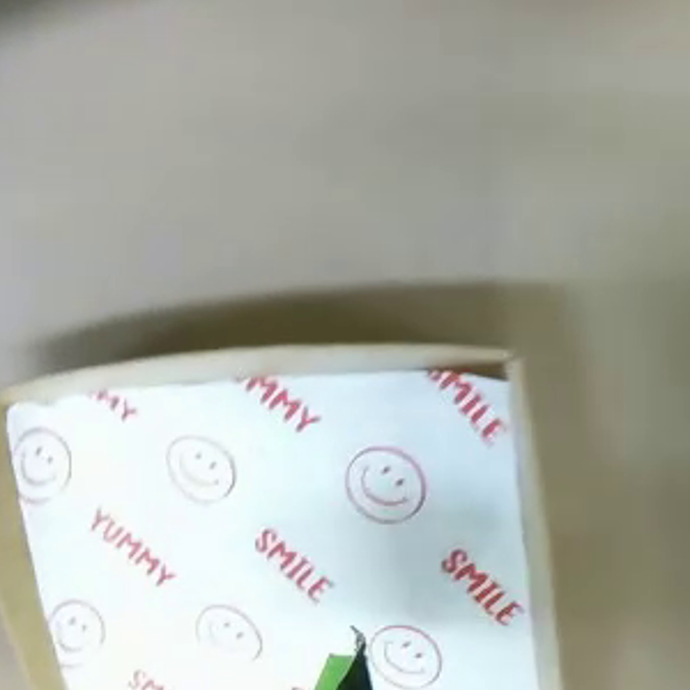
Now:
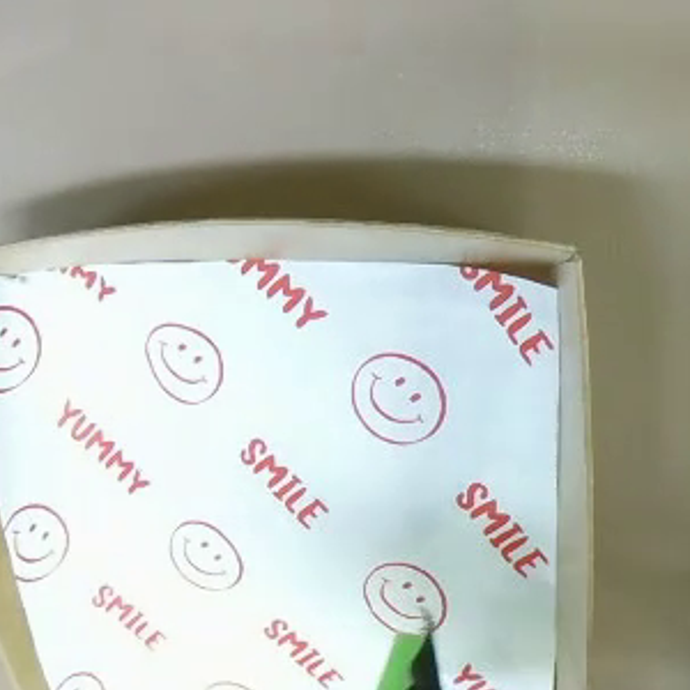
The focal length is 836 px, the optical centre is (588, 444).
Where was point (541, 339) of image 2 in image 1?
[497, 424]
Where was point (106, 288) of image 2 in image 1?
[129, 409]
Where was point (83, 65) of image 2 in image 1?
[94, 219]
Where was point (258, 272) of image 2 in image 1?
[261, 388]
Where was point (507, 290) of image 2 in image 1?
[466, 387]
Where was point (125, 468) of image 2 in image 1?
[152, 563]
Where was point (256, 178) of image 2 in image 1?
[251, 309]
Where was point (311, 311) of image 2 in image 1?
[308, 417]
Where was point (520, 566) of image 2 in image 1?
[501, 617]
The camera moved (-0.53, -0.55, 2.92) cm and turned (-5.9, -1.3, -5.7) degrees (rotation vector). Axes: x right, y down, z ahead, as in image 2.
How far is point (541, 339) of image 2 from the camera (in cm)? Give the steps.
Match in image 1: (497, 424)
Lens distortion: small
Without the rotation = (497, 424) rotated by (5.9, 1.3, 5.7) degrees = (522, 330)
Shift in x = 522 - 541 = -19 px
Pixels from centre = 522 - 588 = -66 px
Depth = (focal length × move right - pixels from centre × move ahead) / shift = (836 × (-0.53) - (-66) × 2.92) / (-19) = (-443.08 - (-192.72)) / (-19) = -250.36 / (-19) = 13.2 cm
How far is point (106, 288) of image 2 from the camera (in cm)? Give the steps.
Match in image 1: (129, 409)
Lens distortion: too large to triangulate
Depth ≈ 14.0 cm
